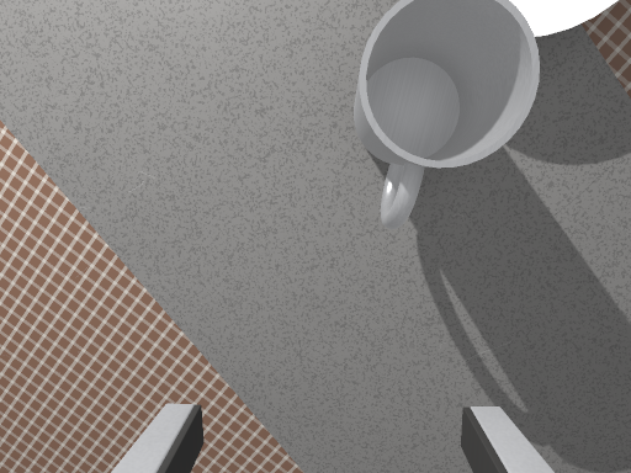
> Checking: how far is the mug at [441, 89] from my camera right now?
26.4 centimeters
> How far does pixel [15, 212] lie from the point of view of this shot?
30.7 centimeters
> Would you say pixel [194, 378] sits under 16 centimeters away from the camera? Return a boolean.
false
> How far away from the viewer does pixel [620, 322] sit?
28.7 centimeters
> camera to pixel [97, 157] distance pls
29.3 centimeters
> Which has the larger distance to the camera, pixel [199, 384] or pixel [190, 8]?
pixel [199, 384]
